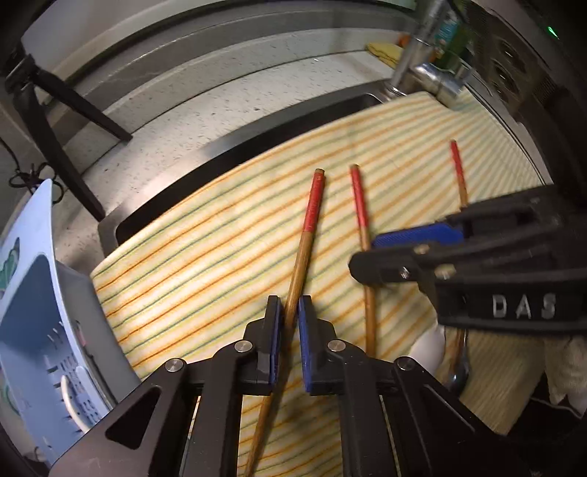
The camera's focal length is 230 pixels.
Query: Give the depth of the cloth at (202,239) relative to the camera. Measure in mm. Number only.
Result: 131
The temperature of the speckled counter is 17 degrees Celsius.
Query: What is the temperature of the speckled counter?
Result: The temperature of the speckled counter is 17 degrees Celsius.
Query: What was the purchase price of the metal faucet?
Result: The photo cannot show this.
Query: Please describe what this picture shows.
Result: Two black grippers are positioned over a striped cloth-like surface on which slender wooden sticks with red ends lie, with a speckled counter, a metal faucet and a light blue plastic basket nearby.
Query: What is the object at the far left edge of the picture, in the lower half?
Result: It is a light blue plastic basket with perforations.
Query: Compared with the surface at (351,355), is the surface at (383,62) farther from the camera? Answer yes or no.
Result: Yes
